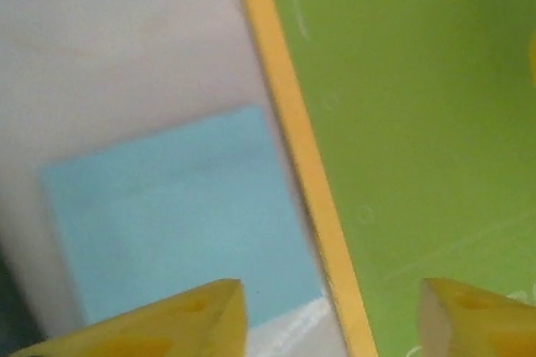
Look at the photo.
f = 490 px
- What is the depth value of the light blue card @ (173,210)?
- 16.7 centimeters
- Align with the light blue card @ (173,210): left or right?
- left
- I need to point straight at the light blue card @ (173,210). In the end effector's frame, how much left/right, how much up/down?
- 5.4 centimeters left, 2.8 centimeters down
